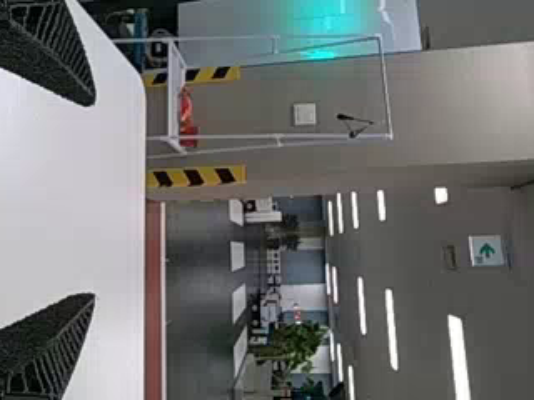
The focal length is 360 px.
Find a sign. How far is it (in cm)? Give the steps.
Position in the image: (484, 245)
Edges: (471, 250), (503, 250)
Size in the image = 503 - 471 = 32 px
Physical size ≈ 23.0 cm
Depth = focal length × physical size / size in the image = 360 × 23.0 / 32 = 258.8 cm
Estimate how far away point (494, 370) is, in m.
2.978
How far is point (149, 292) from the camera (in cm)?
276.7
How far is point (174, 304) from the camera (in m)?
3.424
